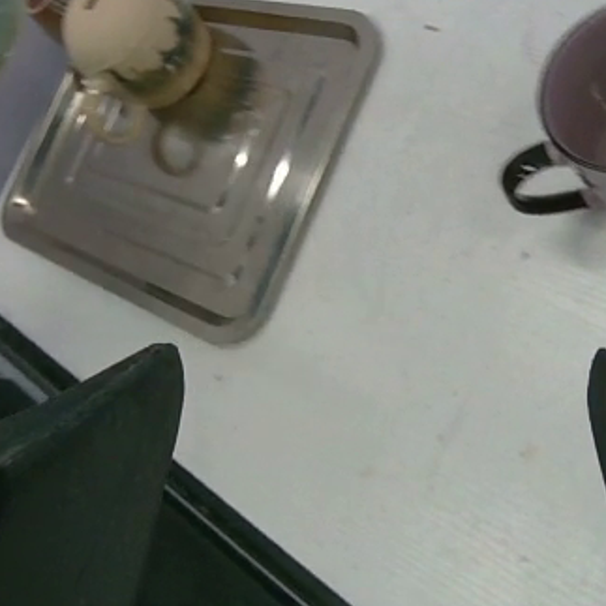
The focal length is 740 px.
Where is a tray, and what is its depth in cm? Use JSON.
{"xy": [181, 211], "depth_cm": 57.5}
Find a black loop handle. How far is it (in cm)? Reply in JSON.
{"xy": [535, 158], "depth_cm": 35.0}
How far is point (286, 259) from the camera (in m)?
0.507
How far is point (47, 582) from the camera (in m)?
0.091
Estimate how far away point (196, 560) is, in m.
0.475
